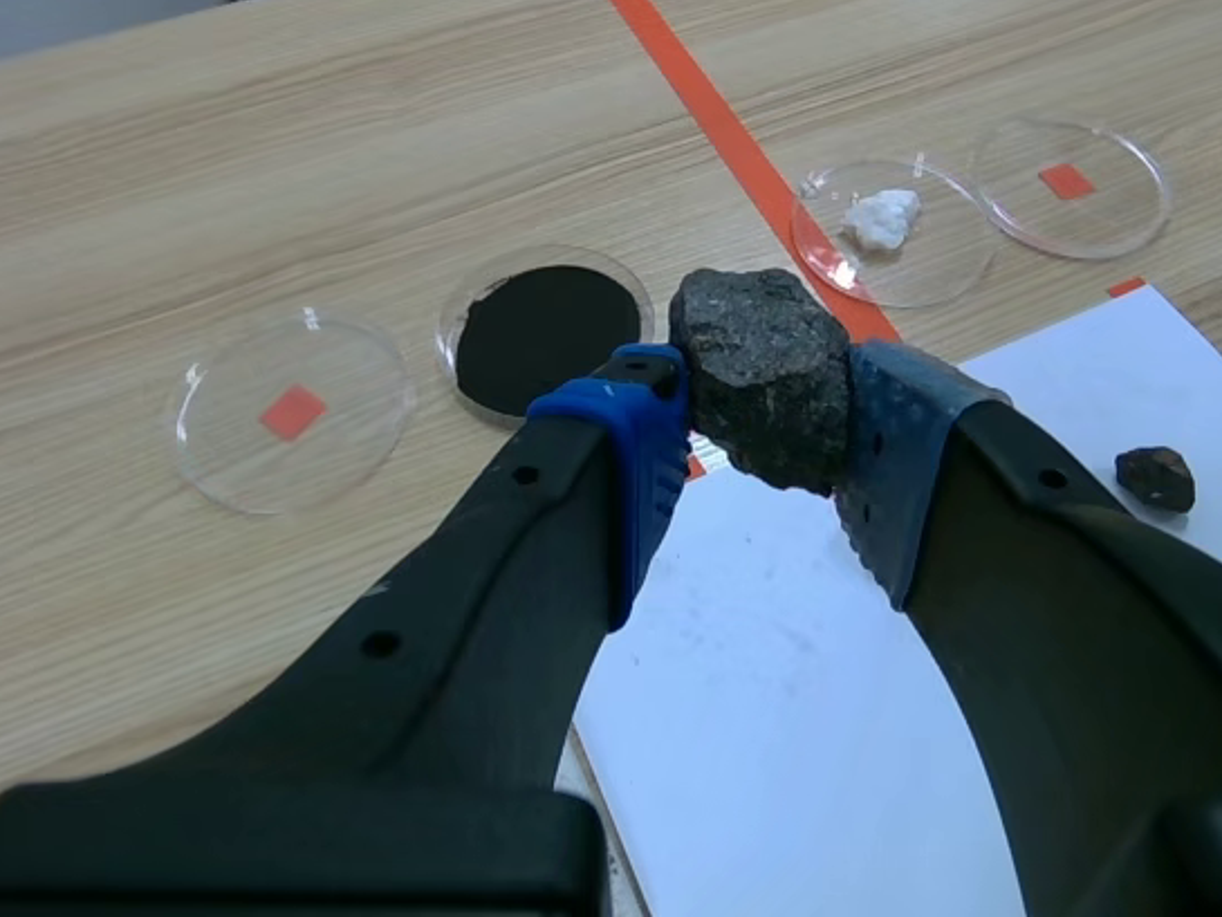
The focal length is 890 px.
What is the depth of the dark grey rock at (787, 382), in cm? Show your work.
True size ≈ 2.3 cm
Opposite edges: (691, 382), (848, 382)
Size in pixels = 848 − 691 = 157 px
Depth = focal length × true size ÷ size in pixels = 890 × 2.3 ÷ 157 = 13.0 cm
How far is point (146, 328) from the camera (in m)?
0.364
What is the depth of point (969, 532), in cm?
10.6
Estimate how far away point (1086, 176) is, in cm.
41.8
